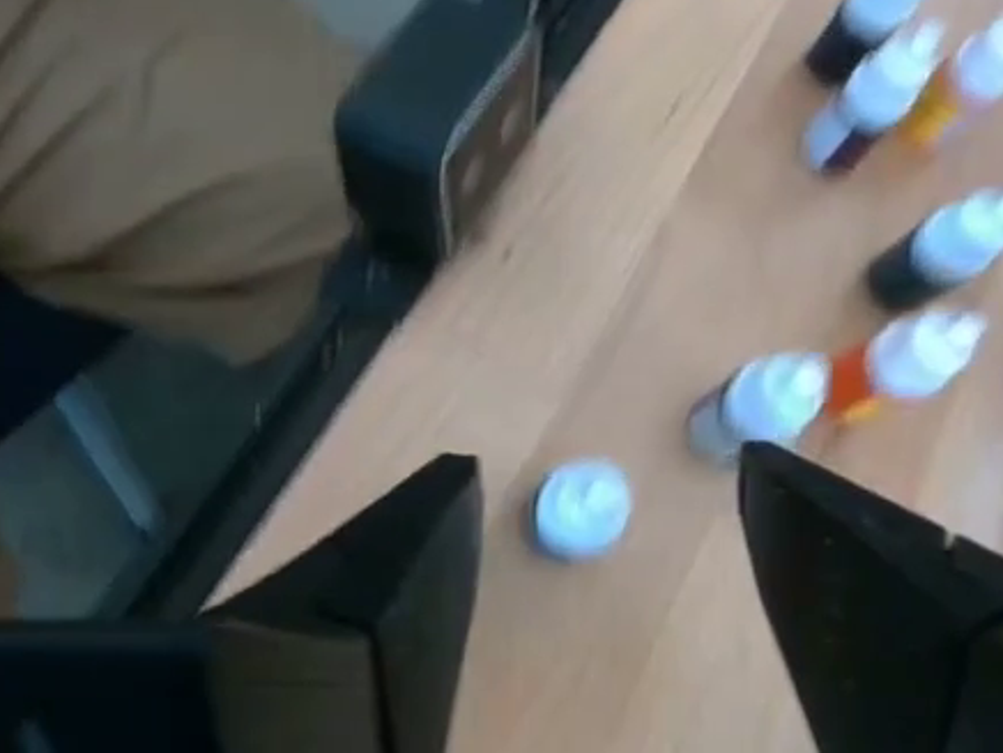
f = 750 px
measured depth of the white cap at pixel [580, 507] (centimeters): 14.0
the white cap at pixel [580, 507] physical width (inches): 0.7
